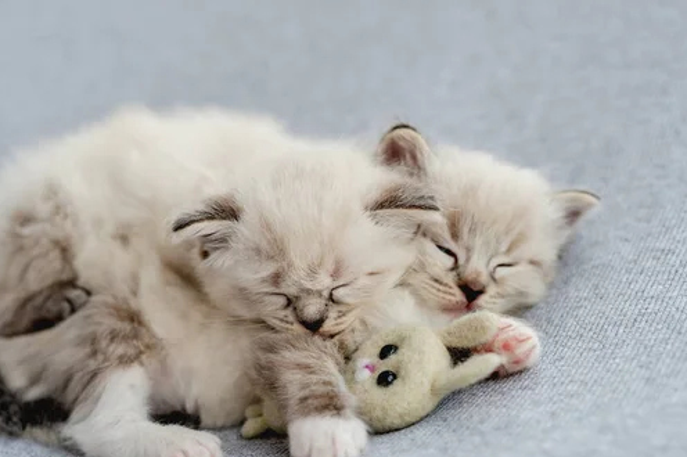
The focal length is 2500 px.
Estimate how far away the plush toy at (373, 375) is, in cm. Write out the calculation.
Endpoints: (252, 438), (469, 315)
Physical size ≈ 6.5 cm
Size in pixels = √((469 − 252)² + (438 − 315)²) = 249 px
Depth = focal length × physical size / size in pixels = 2500 × 6.5 / 249 = 65.3 cm
